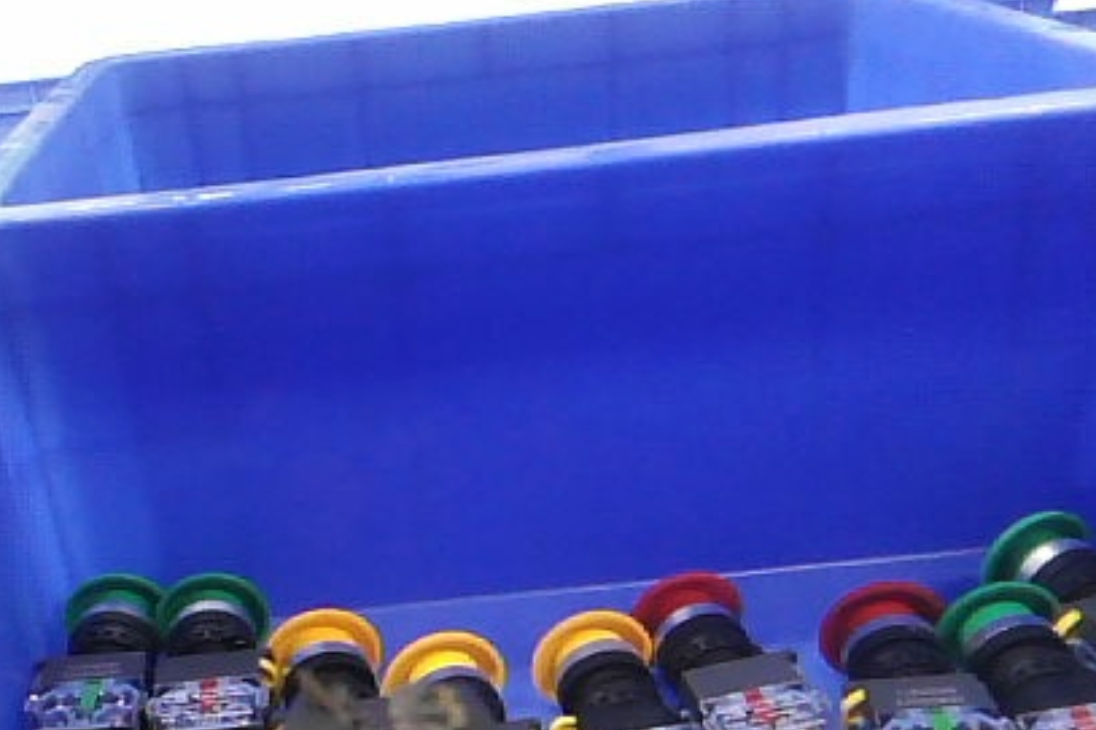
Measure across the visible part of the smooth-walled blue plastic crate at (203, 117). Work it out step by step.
Real size ~ 42.6 cm
Edges: (16, 130), (1084, 35)
Apparent size = sqrt((1084 - 16)**2 + (130 - 35)**2) = 1072 px
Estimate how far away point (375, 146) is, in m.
0.705
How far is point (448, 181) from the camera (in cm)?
41.0
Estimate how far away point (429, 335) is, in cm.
43.0
